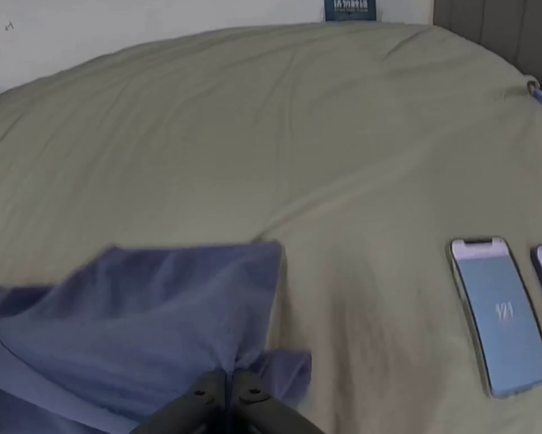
What is the distance between the camera and pixel (x=448, y=242)? Round it. Write numbers in words.
Twenty-seven centimetres
What is the distance between the camera and pixel (x=189, y=362)? Round it. Write numbers in words.
Eighteen centimetres
What is the distance between the camera and pixel (x=74, y=81)? Round it. Write numbers in words.
Seventy-three centimetres
What is the distance between the camera and pixel (x=155, y=292)? Round it. Write numbers in words.
Twenty-three centimetres
What is the distance between the camera and pixel (x=290, y=147)? Round it. Write numbers in words.
Thirty-eight centimetres
What is the distance between the camera and pixel (x=287, y=12)? Round it. Write numbers in words.
Ninety-four centimetres
Roughly how far is pixel (x=290, y=147) from pixel (x=155, y=292) in the actual scene? Round it. Write numbers in words.
Twenty-three centimetres
the camera and pixel (x=331, y=292) less than 10 centimetres apart? True or false?
False
